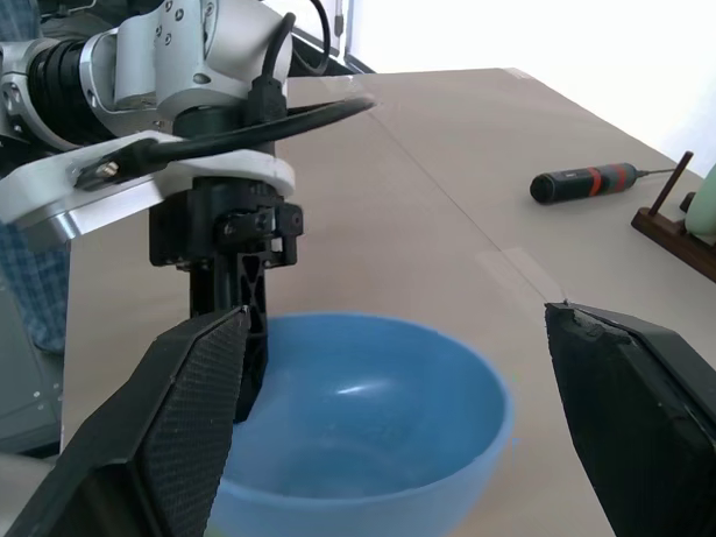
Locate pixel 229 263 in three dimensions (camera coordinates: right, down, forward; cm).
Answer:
(-5.5, -0.2, 19.7)

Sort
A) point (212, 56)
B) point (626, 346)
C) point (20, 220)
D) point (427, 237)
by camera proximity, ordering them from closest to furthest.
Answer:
point (626, 346) < point (20, 220) < point (212, 56) < point (427, 237)

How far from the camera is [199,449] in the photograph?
7.2 centimetres

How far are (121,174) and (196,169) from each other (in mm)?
35

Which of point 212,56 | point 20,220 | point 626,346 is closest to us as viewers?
point 626,346

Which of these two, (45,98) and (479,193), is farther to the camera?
(479,193)

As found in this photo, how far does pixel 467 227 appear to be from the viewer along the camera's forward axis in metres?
0.49

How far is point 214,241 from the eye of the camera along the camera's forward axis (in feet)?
0.63

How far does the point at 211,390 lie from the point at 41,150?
10.94 inches

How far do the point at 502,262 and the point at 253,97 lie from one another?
322 millimetres

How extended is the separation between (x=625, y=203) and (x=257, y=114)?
1.743ft

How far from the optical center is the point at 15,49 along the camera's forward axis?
0.852ft

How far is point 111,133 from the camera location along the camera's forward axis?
27.0cm

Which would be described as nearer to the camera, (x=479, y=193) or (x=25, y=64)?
(x=25, y=64)

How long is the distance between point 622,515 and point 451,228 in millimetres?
425

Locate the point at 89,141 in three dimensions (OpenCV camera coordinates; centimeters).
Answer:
(-16.4, -7.7, 27.8)

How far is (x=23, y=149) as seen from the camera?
274 millimetres

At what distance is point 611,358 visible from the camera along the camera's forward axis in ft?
0.24

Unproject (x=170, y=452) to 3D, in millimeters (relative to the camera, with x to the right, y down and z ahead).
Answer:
(-26, 25, 63)

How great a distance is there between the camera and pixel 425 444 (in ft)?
0.76

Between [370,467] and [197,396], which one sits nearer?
[197,396]

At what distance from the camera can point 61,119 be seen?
263 mm

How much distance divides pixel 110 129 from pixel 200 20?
0.10 m
